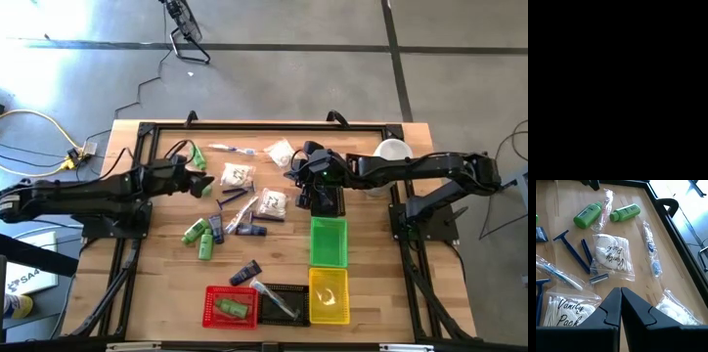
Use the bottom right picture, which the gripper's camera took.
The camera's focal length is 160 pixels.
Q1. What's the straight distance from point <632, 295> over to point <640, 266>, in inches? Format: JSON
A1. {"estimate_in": 11}

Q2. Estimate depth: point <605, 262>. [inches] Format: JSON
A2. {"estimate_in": 13}

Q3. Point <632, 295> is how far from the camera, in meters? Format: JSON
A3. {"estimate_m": 0.09}

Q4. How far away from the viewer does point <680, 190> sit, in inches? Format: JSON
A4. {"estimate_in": 104}

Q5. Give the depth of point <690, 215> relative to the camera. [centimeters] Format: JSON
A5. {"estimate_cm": 229}

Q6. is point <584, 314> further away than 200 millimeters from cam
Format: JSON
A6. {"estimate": true}

